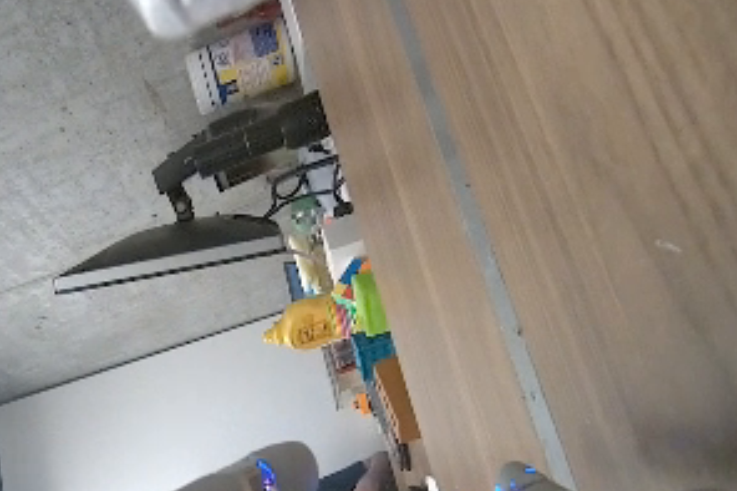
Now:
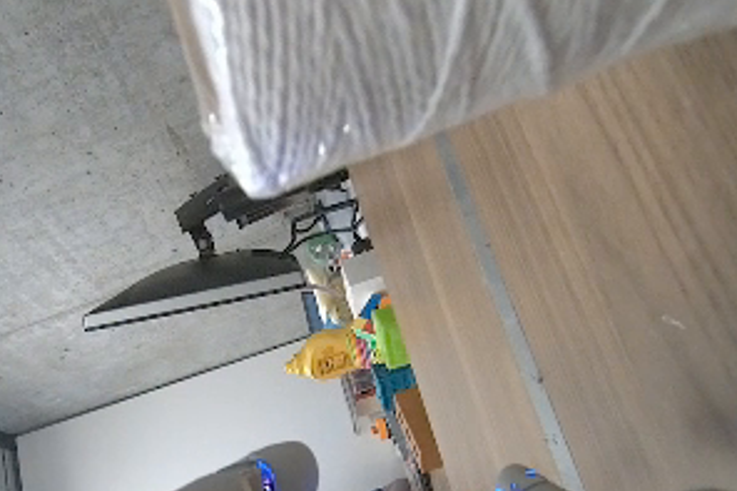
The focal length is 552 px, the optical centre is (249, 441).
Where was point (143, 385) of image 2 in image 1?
[123, 356]
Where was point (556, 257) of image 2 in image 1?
[540, 189]
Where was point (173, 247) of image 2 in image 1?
[152, 212]
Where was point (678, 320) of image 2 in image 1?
[675, 244]
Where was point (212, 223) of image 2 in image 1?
[191, 185]
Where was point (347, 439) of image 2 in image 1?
[330, 415]
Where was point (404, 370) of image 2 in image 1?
[383, 337]
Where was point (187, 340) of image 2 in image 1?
[168, 310]
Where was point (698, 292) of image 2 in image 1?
[700, 207]
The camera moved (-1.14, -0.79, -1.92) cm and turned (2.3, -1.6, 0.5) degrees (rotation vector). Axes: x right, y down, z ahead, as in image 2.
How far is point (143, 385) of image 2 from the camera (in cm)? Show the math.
In image 1: (123, 356)
Lens distortion: small
Without the rotation = (123, 356) rotated by (-2.3, 1.6, -0.5) degrees = (139, 380)
Parallax in y = 380 - 385 = -5 px, too small to triangulate
Estimated depth ≈ 246.1 cm
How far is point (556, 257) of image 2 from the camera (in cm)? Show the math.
In image 1: (540, 189)
Lens distortion: small, but non-square pixels can throw off triangulation
Estimated depth ≈ 19.8 cm
